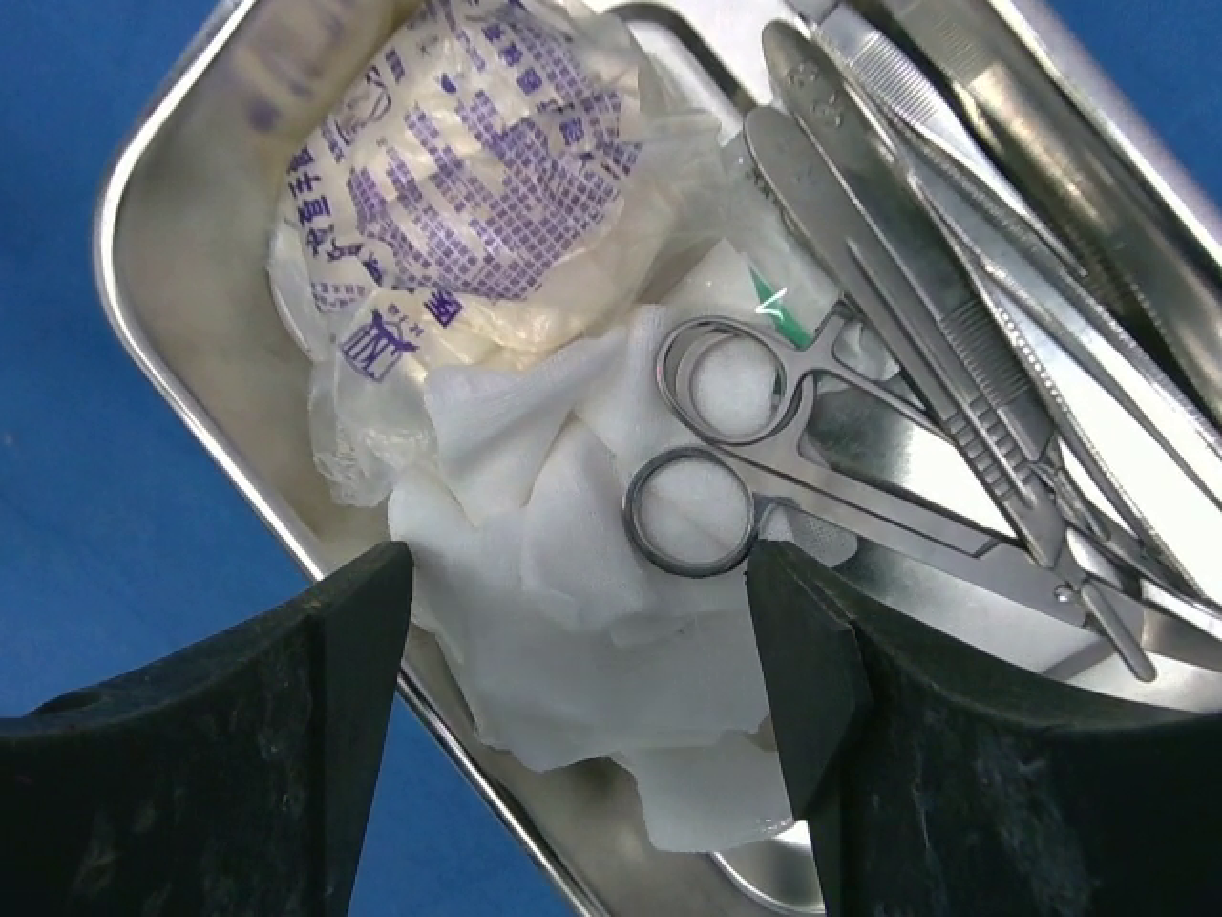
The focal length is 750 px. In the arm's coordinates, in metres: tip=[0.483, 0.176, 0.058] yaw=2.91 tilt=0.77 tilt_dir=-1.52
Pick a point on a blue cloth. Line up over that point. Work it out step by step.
Blue cloth: at (134, 553)
Going straight down, the gripper lands at: (580, 554)
Error right in the image ~ -0.143 m
Error up in the image ~ -0.017 m
Image right, in the arm's axes = (cos(yaw), sin(yaw)) = (cos(2.91), sin(2.91)) = (-0.973, 0.230)
Image up, in the arm's axes = (-sin(yaw), cos(yaw)) = (-0.230, -0.973)
Move = error right * image right + error up * image up = -0.143 * (-0.973, 0.230) + (-0.017) * (-0.230, -0.973) = (0.143, -0.016) m
New position = tip + move = (0.483, 0.176) + (0.143, -0.016) = (0.626, 0.160) m
Distance to move = sqrt(0.143**2 + (-0.016)**2) = 0.144 m
Lined up already (within 0.02 m)? 0.144 >= 0.02, so no
